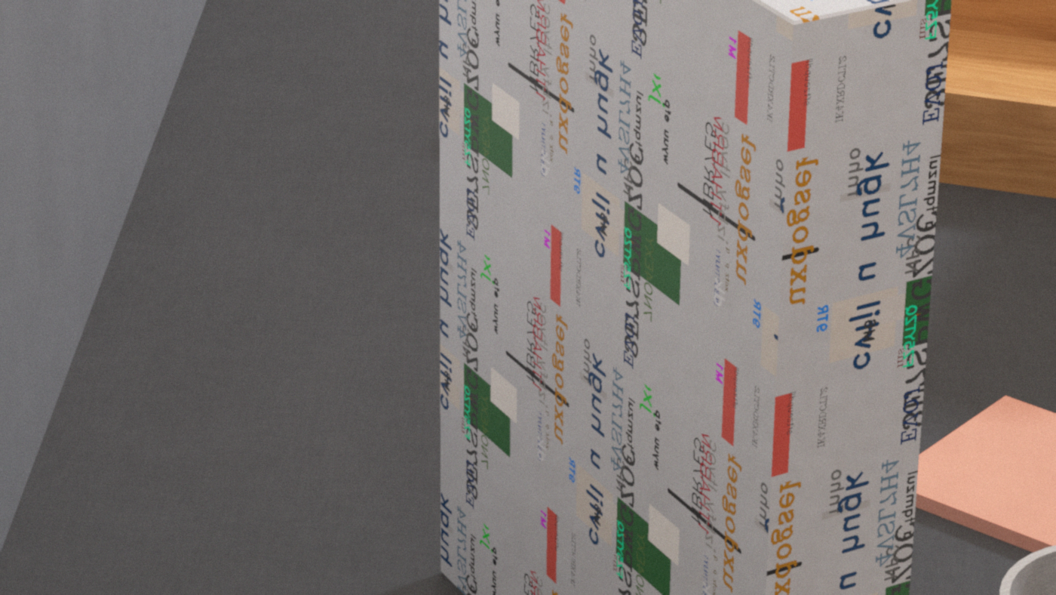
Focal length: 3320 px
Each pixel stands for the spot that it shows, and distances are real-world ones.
Tell me how far it is between pixel x=1049, y=476 and pixel x=983, y=0. Tell me briefly.
=> Around 0.45m, point to point.
Check whether the distance from the camera to pixel x=759, y=136 exceeds 0.5m.
=> Yes.
Find which of pixel x=1049, y=476 and pixel x=983, y=0 lies farther from the camera. Tell me briefly.
=> Looks like pixel x=983, y=0.
Using depth, how far is pixel x=434, y=297 from pixel x=954, y=182? Answer in a sentence.
=> I'd say 0.26m.
From the camera, how far is pixel x=327, y=325? Tell me briefly.
=> Approximately 1.36m.
